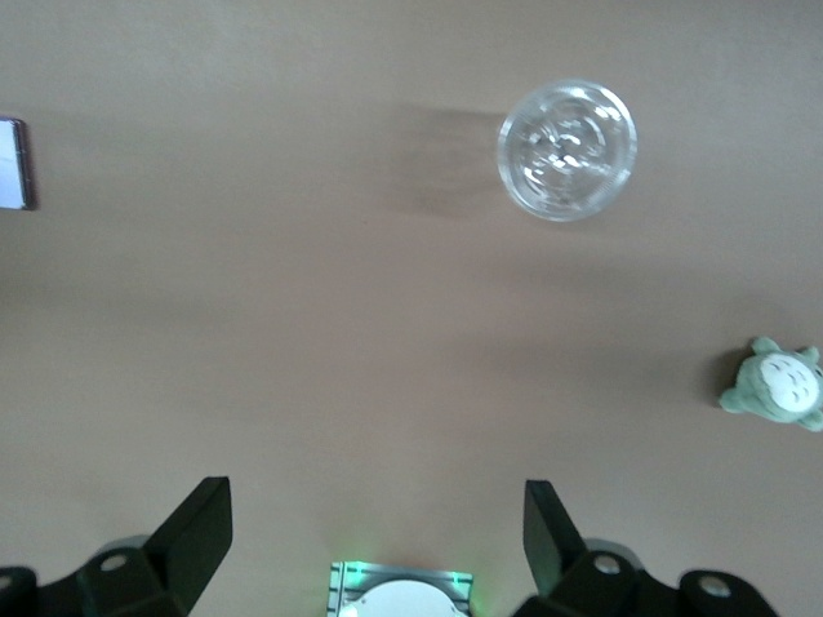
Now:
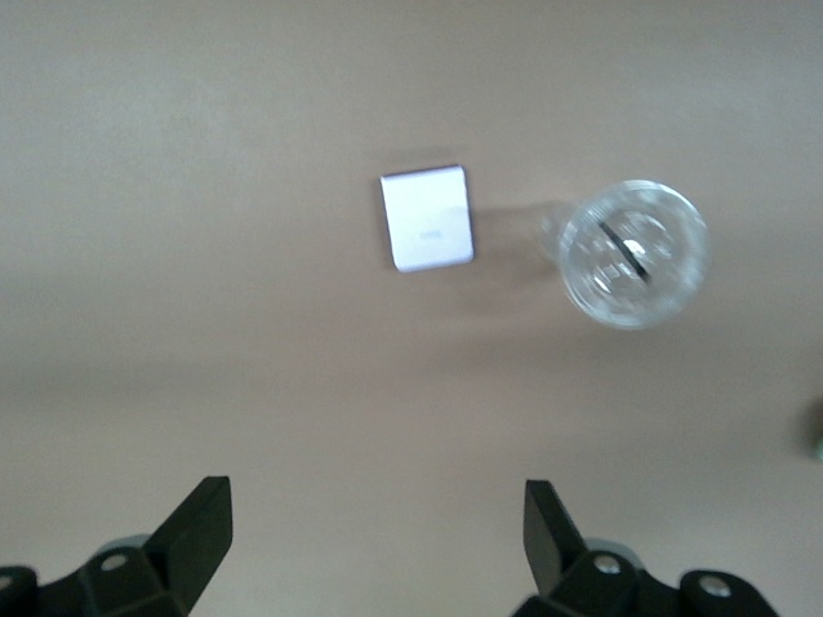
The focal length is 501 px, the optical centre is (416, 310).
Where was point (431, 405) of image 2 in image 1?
[371, 296]
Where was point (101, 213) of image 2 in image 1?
[69, 46]
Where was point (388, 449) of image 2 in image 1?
[325, 333]
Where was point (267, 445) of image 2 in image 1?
[210, 311]
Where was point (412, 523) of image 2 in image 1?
[338, 409]
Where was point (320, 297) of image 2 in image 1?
[278, 171]
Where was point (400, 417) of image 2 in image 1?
[340, 303]
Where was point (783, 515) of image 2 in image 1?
[680, 454]
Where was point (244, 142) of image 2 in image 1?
out of view
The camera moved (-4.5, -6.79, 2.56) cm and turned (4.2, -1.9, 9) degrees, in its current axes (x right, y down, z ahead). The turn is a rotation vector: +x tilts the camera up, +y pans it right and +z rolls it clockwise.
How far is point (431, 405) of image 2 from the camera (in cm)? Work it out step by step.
Same point in image 1: (371, 296)
Lens distortion: small
Without the rotation = (371, 296) rotated by (-4.2, 1.9, -9) degrees = (389, 338)
Disparity in y = 338 - 405 = -67 px
Pixels from centre = 338 - 310 = 28 px
Depth = (focal length * move down - pixels from centre * move ahead) / disparity = (501 * (-6.79) - 28 * 2.56) / (-67) = (-3401.79 - 71.68) / (-67) = -3473.47 / (-67) = 51.8 cm
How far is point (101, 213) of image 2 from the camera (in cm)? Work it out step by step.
Same point in image 1: (69, 46)
Lens distortion: small
Without the rotation = (69, 46) rotated by (-4.2, 1.9, -9) degrees = (71, 149)
Disparity in y = 149 - 213 = -64 px
Pixels from centre = 149 - 310 = -161 px
Depth = (focal length * move down - pixels from centre * move ahead) / disparity = (501 * (-6.79) - (-161) * 2.56) / (-64) = (-3401.79 - (-412.16)) / (-64) = -2989.63 / (-64) = 46.7 cm
